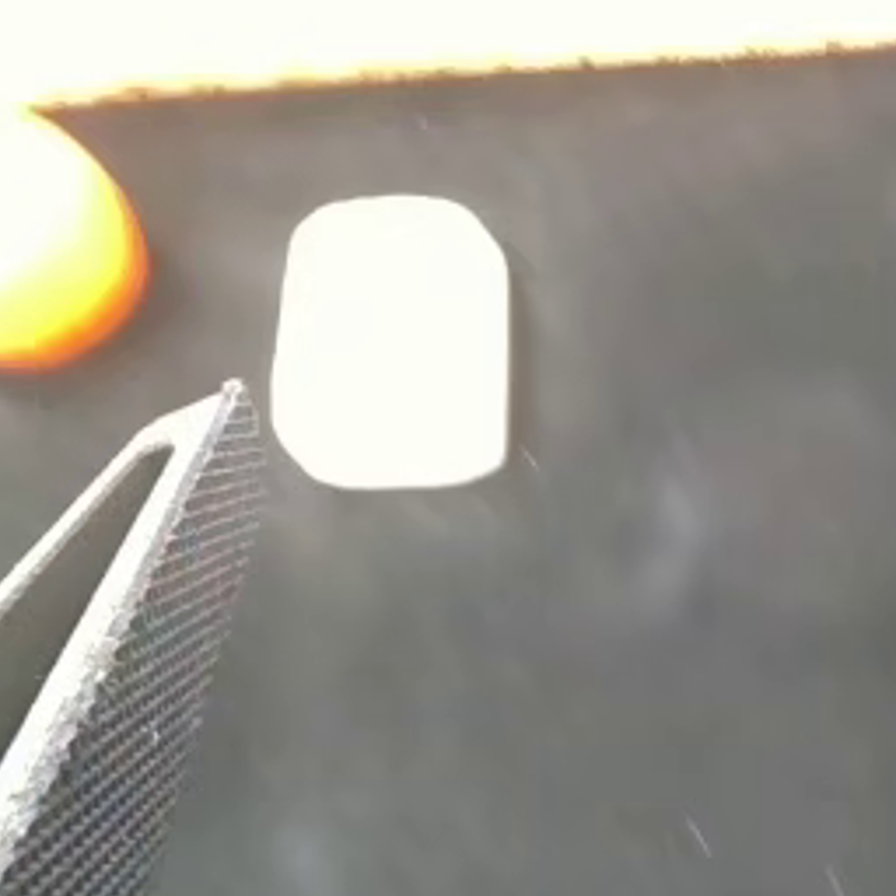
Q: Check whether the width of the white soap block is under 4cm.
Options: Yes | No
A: No
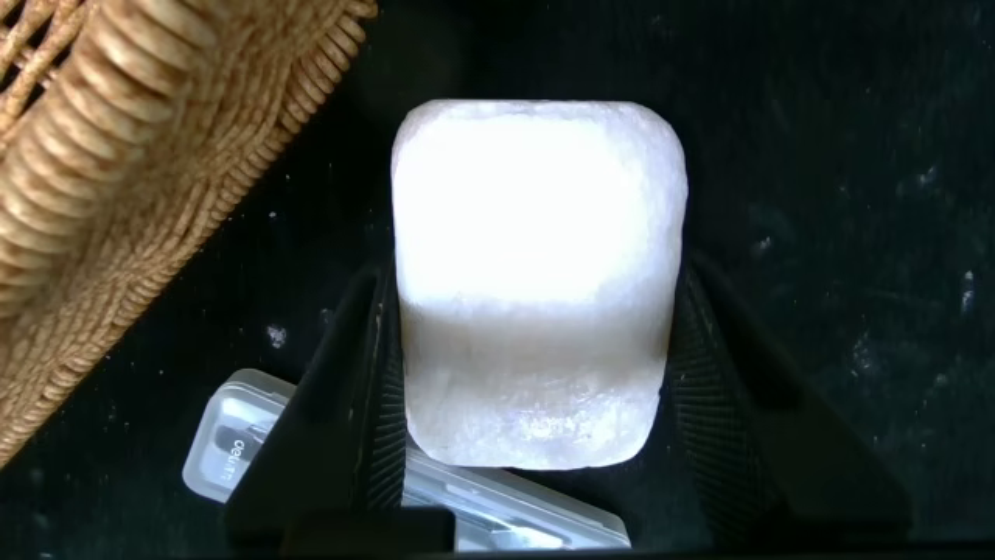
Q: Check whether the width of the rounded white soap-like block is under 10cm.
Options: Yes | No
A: Yes
